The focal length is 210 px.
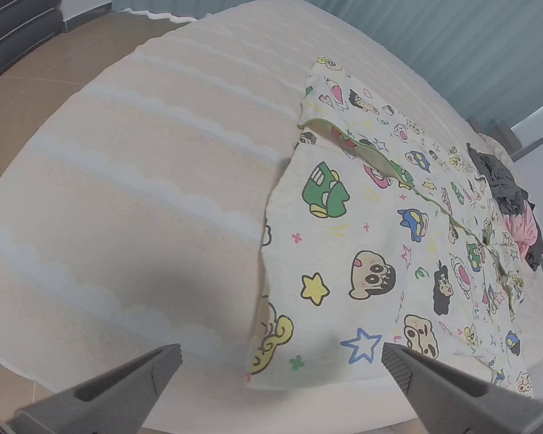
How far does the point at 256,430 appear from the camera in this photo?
0.290 ft

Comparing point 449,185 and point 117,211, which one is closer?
point 117,211

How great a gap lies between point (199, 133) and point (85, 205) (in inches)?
4.02

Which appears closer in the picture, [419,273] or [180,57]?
[419,273]

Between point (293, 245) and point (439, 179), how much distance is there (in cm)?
32.7

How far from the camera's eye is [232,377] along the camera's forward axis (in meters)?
0.10

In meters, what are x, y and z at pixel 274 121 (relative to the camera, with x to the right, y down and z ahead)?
(0.002, -0.099, 0.213)

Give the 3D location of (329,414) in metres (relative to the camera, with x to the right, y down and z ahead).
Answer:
(0.037, 0.128, 0.102)

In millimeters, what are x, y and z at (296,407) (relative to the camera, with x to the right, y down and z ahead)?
(14, 114, 98)

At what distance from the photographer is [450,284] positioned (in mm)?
189

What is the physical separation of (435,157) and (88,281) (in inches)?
20.57

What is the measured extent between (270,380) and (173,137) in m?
0.18

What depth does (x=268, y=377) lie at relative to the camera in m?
0.10

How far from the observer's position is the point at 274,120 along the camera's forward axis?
213 millimetres

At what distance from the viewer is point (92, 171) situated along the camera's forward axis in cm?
12.1

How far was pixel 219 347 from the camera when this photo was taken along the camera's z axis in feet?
0.33

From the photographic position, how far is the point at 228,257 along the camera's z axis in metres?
0.13

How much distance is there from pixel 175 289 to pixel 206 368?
0.05 metres

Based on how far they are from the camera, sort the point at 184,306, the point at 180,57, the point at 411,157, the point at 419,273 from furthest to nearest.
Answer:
the point at 411,157 → the point at 180,57 → the point at 419,273 → the point at 184,306

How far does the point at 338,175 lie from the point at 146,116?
0.555 ft

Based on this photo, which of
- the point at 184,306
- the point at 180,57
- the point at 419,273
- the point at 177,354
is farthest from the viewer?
the point at 180,57

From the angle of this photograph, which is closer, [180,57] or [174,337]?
[174,337]

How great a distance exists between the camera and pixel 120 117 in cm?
15.0
